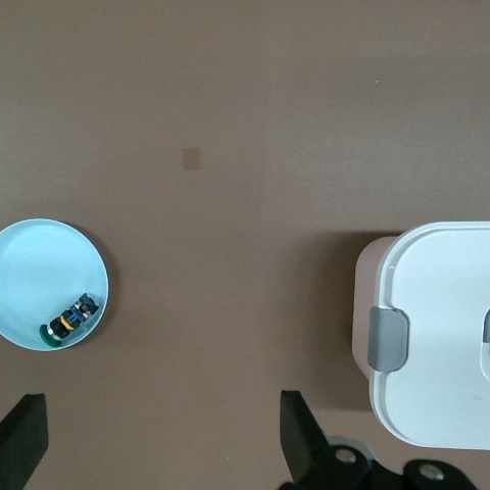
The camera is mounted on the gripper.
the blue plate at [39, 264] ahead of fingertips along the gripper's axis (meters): 0.396
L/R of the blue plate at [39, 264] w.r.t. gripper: left
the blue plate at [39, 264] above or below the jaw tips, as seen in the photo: above
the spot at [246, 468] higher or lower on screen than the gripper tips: lower
